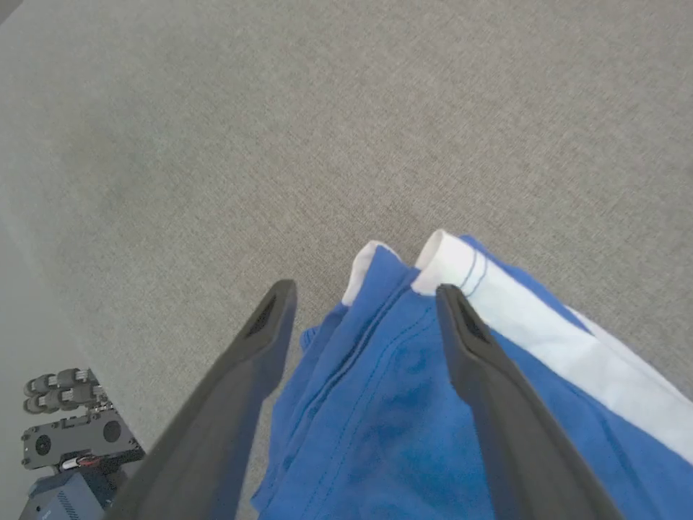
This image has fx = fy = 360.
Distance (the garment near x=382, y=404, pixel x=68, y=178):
28 cm
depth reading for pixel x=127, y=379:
22 cm
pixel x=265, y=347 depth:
8 cm
